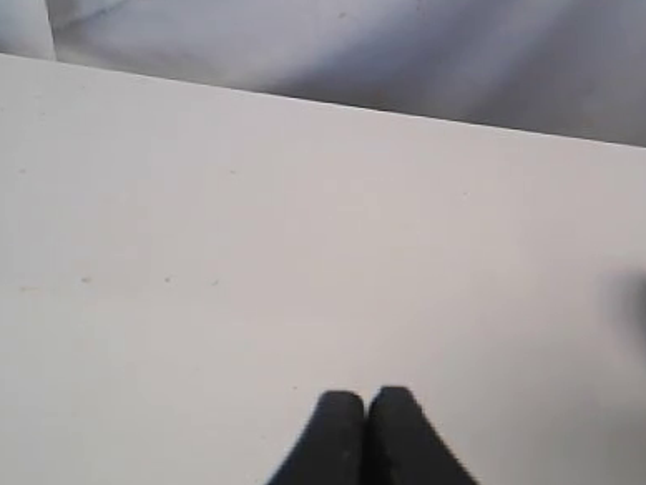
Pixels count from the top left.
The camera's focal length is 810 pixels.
What's the distance to the table seen at (x=166, y=235) from the camera position?
A. 300 millimetres B. 496 millimetres
B.
Find the distance between the spot at pixel (x=185, y=450) and the camera.
A. 185 millimetres B. 354 millimetres
B.
For the spot at pixel (x=19, y=326) and the spot at pixel (x=630, y=238), which is farther from the camera?
A. the spot at pixel (x=630, y=238) B. the spot at pixel (x=19, y=326)
A.
Find the real distance, not the image one, between the spot at pixel (x=25, y=40) and the table seen at (x=166, y=235).
A. 425 millimetres B. 116 millimetres C. 222 millimetres D. 61 millimetres
A.
Guess how far the spot at pixel (x=625, y=181) is from the lens.
A. 1071 millimetres B. 355 millimetres C. 617 millimetres D. 1862 millimetres
C.
In this picture, how far from the camera is the spot at pixel (x=25, y=40)?
A. 464 millimetres B. 822 millimetres C. 1457 millimetres
B.
